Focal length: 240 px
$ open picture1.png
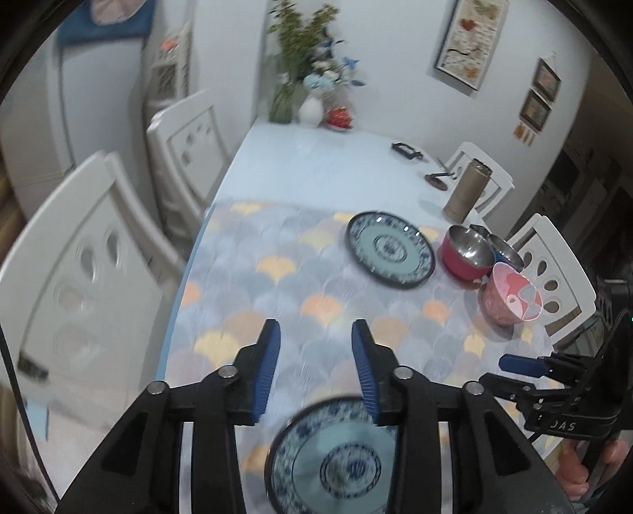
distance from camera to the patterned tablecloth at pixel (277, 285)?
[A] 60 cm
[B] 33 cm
B
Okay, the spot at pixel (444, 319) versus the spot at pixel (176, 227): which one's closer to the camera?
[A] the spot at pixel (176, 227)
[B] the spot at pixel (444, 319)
B
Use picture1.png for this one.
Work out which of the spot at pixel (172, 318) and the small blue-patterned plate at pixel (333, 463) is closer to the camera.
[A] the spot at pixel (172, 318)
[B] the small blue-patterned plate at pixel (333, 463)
B
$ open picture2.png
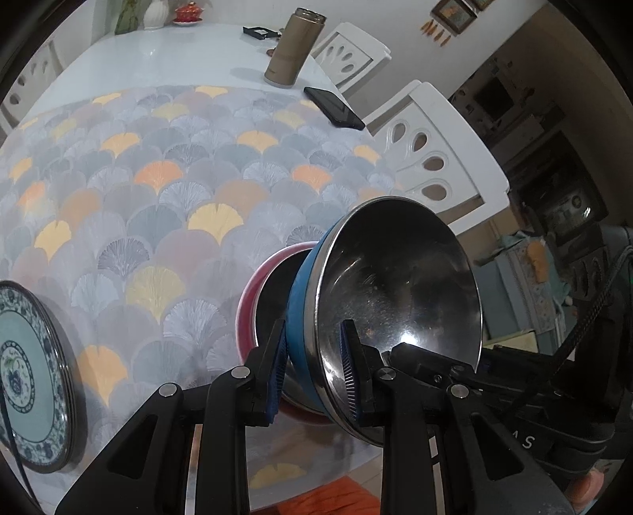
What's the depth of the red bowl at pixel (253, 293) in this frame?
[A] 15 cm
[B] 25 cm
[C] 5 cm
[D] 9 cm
A
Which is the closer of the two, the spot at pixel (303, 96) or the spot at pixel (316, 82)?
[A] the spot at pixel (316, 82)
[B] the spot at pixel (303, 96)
B
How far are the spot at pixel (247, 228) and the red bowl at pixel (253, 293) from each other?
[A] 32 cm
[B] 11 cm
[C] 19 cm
B
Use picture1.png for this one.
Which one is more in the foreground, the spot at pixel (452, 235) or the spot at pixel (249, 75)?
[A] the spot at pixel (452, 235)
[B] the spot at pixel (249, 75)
A
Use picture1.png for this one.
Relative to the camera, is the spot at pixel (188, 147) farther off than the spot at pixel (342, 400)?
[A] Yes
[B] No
A
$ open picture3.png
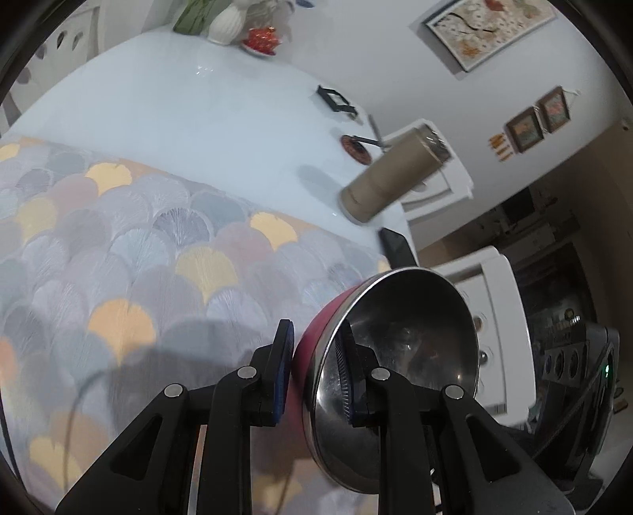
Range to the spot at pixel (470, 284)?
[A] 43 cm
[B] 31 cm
A
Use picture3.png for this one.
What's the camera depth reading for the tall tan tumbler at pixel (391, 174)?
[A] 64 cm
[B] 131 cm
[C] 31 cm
C
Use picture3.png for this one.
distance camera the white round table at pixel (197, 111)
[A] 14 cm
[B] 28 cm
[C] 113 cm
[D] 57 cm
B
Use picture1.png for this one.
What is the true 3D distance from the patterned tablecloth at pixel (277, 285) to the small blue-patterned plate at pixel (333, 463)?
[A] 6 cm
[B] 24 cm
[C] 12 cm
B
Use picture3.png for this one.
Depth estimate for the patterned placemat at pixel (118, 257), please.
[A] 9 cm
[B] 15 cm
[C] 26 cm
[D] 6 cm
B
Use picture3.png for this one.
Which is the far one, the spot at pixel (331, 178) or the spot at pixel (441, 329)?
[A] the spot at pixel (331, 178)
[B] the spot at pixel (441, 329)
A
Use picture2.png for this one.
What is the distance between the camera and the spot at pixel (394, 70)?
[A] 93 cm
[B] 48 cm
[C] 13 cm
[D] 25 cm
A
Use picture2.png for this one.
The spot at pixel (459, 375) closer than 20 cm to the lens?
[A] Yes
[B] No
A
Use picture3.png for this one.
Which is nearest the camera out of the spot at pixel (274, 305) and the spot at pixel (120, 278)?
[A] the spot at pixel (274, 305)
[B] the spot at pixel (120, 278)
B
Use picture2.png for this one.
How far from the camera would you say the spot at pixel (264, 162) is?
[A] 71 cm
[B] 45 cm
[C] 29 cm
C
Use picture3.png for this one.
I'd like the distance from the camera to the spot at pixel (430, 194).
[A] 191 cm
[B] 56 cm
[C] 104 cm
B
